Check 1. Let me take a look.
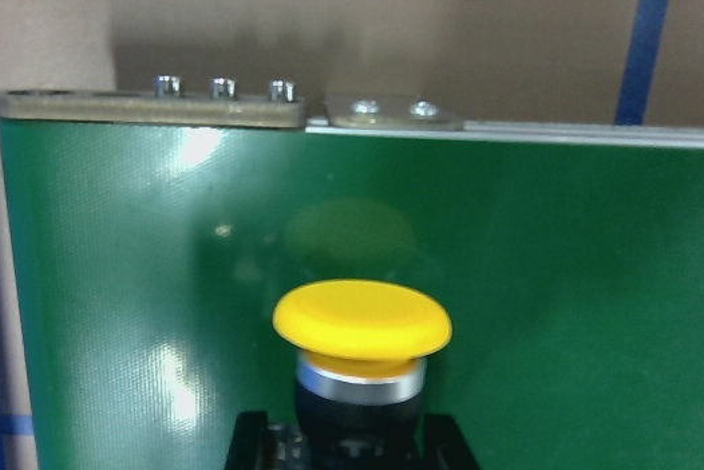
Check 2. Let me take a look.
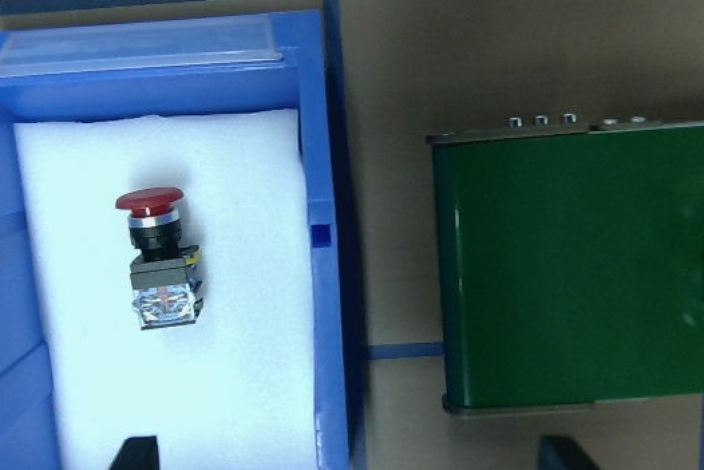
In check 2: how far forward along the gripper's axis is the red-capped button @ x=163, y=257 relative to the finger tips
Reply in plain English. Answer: Something like 19.4 cm.
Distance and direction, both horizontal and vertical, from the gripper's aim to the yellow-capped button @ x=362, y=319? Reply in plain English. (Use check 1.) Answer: 0.0 cm right and 3.9 cm up in the end effector's frame.
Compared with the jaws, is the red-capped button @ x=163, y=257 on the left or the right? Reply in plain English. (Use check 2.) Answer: Left for the red-capped button @ x=163, y=257.
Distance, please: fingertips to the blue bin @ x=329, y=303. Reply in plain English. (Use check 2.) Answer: That's about 11.1 cm.
